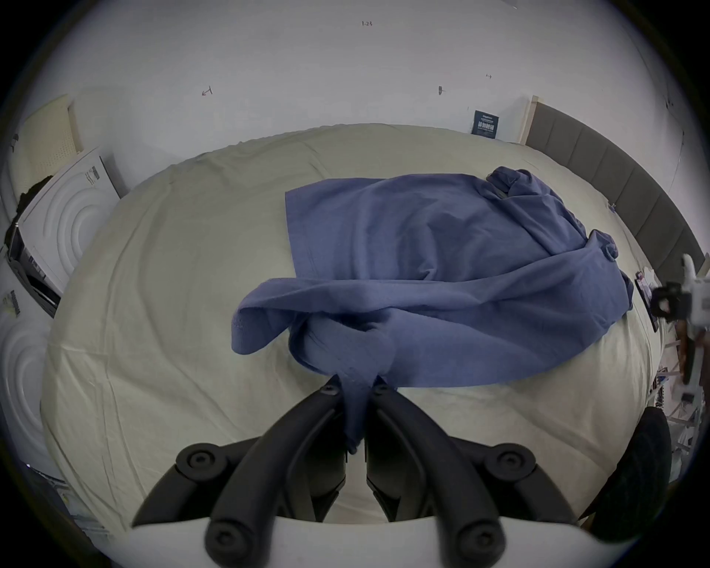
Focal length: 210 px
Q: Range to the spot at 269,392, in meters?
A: 0.136 m
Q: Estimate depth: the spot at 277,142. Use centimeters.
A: 51.7 cm
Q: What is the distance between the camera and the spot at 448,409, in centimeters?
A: 13.0 cm
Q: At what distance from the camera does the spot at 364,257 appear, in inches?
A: 7.7 in
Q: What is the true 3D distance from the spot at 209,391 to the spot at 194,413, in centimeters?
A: 2.7 cm
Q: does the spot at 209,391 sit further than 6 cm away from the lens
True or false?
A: True
